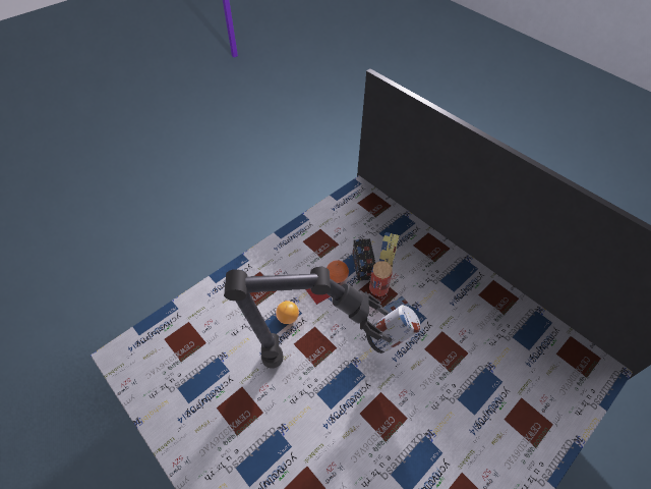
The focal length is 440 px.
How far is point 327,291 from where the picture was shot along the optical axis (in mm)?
1164

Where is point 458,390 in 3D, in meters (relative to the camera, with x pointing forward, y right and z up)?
(1.330, 0.402, -0.442)

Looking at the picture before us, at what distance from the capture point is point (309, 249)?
1.66m

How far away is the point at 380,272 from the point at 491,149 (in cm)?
50.7

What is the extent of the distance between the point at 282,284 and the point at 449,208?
784 millimetres

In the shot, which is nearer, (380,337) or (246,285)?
(246,285)

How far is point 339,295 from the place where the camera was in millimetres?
1175

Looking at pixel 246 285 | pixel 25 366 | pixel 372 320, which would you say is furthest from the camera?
pixel 25 366

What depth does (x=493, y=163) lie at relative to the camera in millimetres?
1336

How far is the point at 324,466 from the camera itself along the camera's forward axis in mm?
1200

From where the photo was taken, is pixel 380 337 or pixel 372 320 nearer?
pixel 380 337

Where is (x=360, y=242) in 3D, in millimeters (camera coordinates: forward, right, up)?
(1570, 126, 5)

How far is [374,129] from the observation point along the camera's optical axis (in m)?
1.66

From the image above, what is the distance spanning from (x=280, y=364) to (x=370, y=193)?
82.2 cm

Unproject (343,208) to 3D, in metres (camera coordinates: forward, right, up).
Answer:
(1.784, 0.072, 0.147)

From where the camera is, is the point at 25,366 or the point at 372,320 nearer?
the point at 372,320

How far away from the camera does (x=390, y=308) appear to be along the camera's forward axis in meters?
1.50

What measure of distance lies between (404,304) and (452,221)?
36.5 centimetres

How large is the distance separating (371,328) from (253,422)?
444 mm

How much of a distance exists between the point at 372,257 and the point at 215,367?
2.075ft

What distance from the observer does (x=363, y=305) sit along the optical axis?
3.920 ft

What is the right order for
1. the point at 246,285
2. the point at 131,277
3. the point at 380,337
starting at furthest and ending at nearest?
the point at 131,277 > the point at 380,337 > the point at 246,285

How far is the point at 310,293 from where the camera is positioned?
153.0 cm
